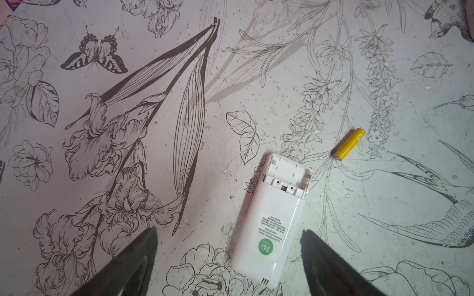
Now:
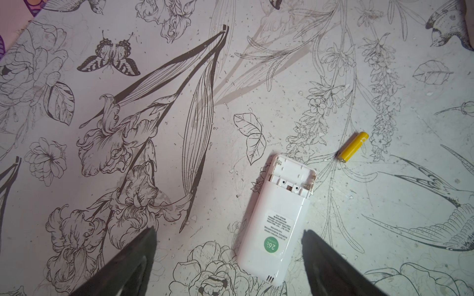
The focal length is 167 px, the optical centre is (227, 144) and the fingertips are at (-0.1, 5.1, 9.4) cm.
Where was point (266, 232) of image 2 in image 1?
[260, 234]
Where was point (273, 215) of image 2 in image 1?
[267, 216]
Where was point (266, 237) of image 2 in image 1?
[260, 239]
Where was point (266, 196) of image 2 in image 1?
[261, 197]
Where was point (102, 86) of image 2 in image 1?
[87, 84]
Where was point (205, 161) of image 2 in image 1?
[197, 162]
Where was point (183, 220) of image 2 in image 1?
[175, 223]
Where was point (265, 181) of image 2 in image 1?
[259, 181]
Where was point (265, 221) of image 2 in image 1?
[259, 222]
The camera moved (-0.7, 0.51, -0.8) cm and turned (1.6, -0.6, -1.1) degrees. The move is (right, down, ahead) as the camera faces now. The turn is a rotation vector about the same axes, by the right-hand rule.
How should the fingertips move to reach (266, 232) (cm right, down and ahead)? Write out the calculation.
Match in image 1: (260, 234)
Lens distortion: small
With the camera's turn undone = (260, 234) rotated by (-1.6, 0.6, 1.1) degrees = (261, 241)
Disparity in y = 241 − 232 = 9 px, too small to triangulate
Estimated depth ≈ 18.7 cm
Right of the camera ≈ 4.3 cm
Down from the camera ≈ 9.2 cm
From the fingertips = (right, down, depth) − fingertips = (4.3, 9.2, 18.7) − (-0.1, 5.1, 9.4) = (4.4, 4.1, 9.3) cm
If I closed now, would that point be between the fingertips? no
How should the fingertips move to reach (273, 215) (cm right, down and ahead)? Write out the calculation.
Match in image 1: (267, 216)
Lens distortion: small
With the camera's turn undone = (267, 216) rotated by (-1.6, 0.6, 1.1) degrees = (268, 223)
Disparity in y = 223 − 215 = 8 px, too small to triangulate
Estimated depth ≈ 18.9 cm
Right of the camera ≈ 5.2 cm
Down from the camera ≈ 7.5 cm
From the fingertips = (right, down, depth) − fingertips = (5.2, 7.5, 18.9) − (-0.1, 5.1, 9.4) = (5.3, 2.4, 9.5) cm
If I closed now, would that point be between the fingertips? no
